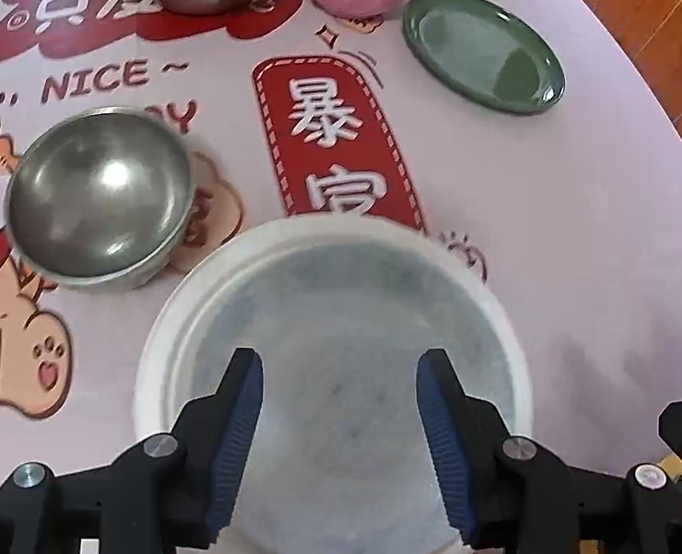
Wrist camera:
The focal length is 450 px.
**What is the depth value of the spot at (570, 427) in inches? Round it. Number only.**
11

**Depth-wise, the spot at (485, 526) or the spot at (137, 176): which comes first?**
spot at (485, 526)

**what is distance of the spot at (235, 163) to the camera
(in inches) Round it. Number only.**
12

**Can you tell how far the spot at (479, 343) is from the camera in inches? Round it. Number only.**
11

